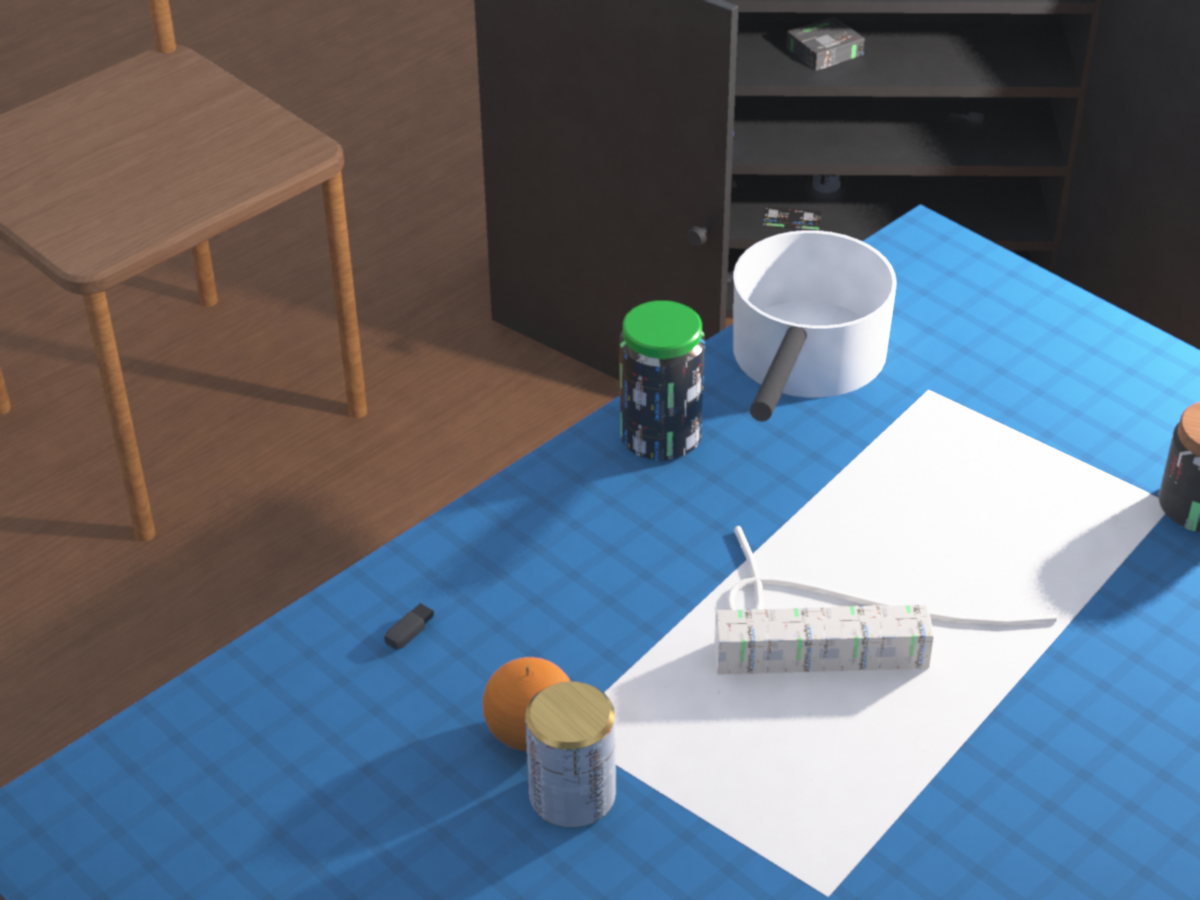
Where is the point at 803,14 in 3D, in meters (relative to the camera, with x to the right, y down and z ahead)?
(0.305, -0.653, 3.093)

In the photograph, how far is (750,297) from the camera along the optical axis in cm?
225.0

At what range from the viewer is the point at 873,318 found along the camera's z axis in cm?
212.5

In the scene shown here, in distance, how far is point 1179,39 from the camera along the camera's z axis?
105.76 inches

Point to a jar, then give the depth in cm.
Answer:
(661,380), 202.1 cm

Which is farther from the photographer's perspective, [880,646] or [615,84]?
[615,84]

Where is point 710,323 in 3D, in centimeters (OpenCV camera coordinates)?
(15.7, -18.0, 293.5)

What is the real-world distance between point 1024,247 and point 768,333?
1.133 metres

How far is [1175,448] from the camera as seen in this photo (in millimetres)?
1979

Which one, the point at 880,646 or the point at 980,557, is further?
the point at 980,557

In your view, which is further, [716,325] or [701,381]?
[716,325]

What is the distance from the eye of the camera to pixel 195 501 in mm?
2943

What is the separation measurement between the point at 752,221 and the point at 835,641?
142.9 cm

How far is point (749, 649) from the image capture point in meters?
1.857

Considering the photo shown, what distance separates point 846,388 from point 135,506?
1.128 metres

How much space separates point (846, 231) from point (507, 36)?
63.1cm

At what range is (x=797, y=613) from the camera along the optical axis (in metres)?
1.876

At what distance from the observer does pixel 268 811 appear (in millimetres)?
1766
